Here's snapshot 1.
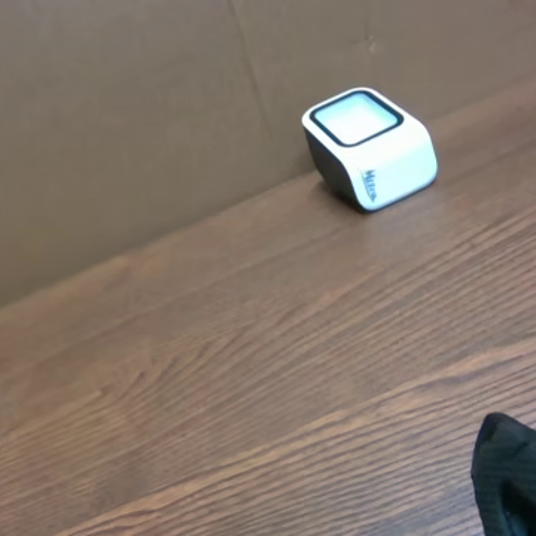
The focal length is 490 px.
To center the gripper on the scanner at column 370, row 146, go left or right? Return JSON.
{"estimate": "right"}
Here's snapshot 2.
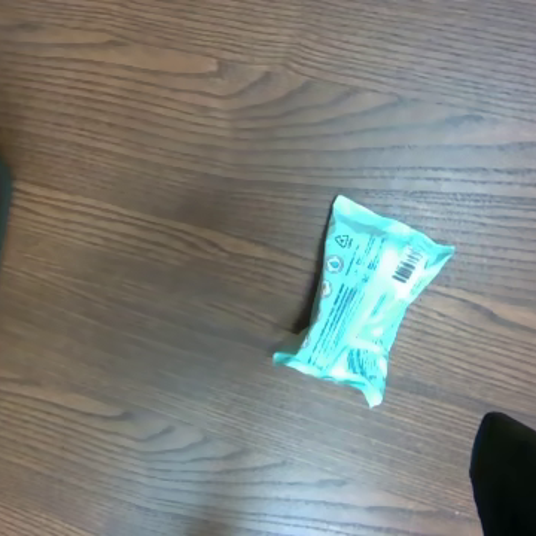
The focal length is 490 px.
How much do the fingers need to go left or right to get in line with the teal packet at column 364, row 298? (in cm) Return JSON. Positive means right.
{"right_cm": 10.5}
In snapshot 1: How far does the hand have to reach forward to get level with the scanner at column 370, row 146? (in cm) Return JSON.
{"estimate_cm": 40.1}
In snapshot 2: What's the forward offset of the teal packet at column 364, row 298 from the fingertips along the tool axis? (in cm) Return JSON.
{"estimate_cm": 21.6}
